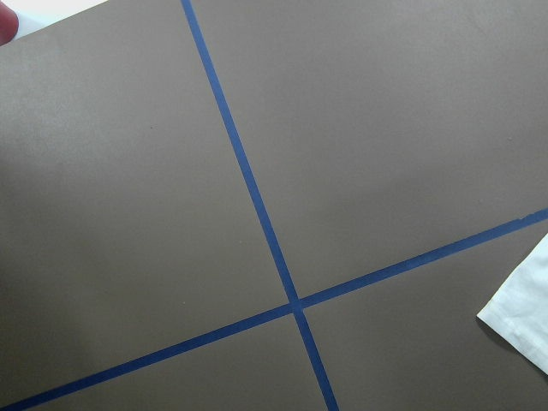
The spot at pixel [491, 76] has a depth from the camera of 405 millimetres.
The spot at pixel [81, 145] sits 439 millimetres from the camera.
In camera coordinates, the spot at pixel [313, 229] has a depth of 401 millimetres.
